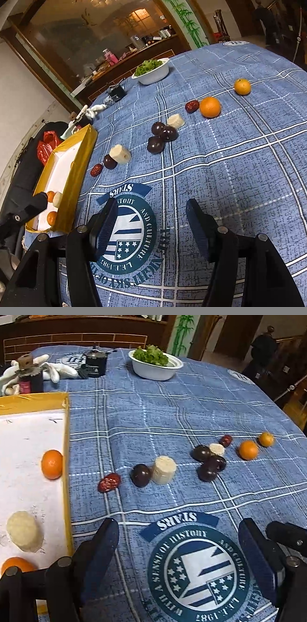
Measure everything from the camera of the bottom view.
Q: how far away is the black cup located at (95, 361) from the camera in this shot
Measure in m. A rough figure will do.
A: 0.40 m
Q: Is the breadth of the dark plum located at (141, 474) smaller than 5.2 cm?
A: yes
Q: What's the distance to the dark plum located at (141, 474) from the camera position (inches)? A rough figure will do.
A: 9 in
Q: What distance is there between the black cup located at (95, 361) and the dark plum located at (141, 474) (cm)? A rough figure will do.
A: 34 cm
